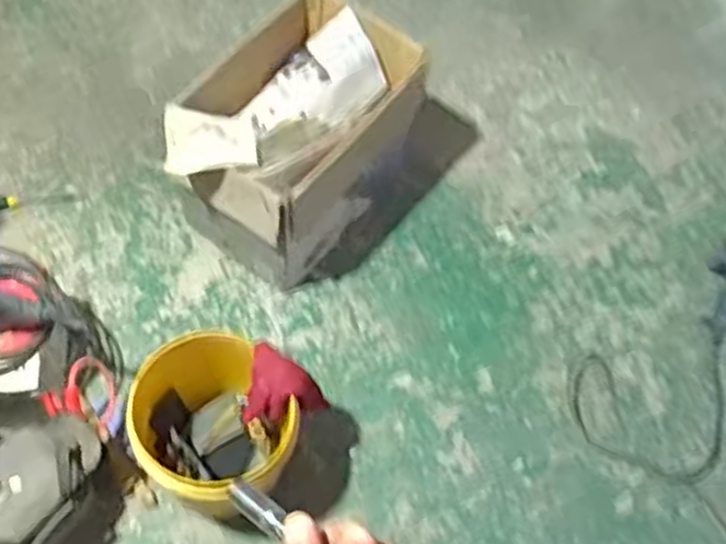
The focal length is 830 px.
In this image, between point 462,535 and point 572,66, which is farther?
point 572,66

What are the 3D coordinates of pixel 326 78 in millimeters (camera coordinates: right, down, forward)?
(-73, -342, 1537)

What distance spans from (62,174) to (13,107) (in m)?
0.201

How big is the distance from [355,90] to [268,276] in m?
0.385

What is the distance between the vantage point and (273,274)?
5.382 feet

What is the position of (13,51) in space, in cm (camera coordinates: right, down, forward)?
(-79.1, -49.3, 184.7)

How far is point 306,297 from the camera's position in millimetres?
1641

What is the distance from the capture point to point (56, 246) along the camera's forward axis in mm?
1646

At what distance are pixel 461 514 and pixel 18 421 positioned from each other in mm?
774

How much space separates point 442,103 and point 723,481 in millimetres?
972

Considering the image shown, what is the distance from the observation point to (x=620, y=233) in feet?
5.782

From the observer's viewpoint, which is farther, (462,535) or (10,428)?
(462,535)

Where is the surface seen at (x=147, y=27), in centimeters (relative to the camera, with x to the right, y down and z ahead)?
(-50.4, -55.7, 193.5)

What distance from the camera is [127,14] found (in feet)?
6.445

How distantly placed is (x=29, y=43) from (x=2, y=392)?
940 millimetres

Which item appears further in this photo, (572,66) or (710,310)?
(572,66)

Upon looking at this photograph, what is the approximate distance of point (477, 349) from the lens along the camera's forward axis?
1.613 metres

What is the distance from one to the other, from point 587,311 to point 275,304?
1.975ft

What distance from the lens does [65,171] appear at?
5.681ft

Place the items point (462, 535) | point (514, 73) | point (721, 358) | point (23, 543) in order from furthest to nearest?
1. point (514, 73)
2. point (721, 358)
3. point (462, 535)
4. point (23, 543)

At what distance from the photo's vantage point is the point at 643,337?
165.0cm

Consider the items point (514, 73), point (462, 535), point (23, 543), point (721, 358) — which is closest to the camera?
point (23, 543)

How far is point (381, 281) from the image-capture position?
65.66 inches
